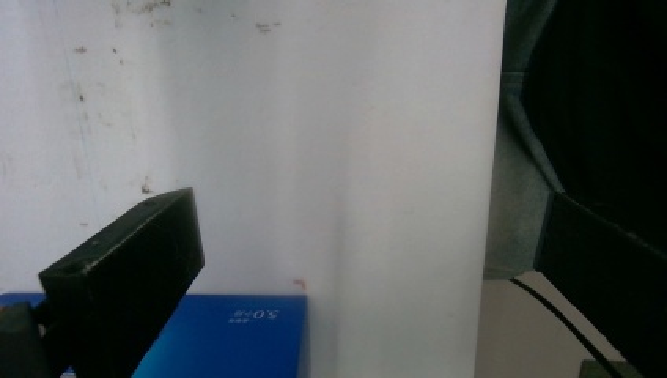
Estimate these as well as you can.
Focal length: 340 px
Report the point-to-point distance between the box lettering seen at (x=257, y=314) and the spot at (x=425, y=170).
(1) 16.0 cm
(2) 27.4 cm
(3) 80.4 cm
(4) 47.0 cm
(1) 16.0 cm
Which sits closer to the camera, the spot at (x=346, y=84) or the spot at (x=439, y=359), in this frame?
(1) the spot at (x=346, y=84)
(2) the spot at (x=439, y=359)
(1) the spot at (x=346, y=84)
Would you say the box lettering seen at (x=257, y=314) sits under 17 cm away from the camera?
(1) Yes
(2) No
(2) No
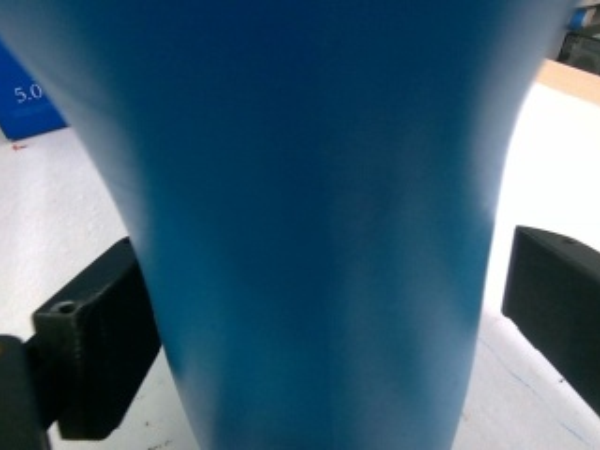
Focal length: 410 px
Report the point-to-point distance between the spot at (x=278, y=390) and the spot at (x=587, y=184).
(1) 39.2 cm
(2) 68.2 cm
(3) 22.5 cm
(3) 22.5 cm
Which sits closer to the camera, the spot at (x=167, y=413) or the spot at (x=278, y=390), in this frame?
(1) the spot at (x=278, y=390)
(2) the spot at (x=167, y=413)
(1) the spot at (x=278, y=390)
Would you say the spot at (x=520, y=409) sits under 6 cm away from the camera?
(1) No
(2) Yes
(1) No
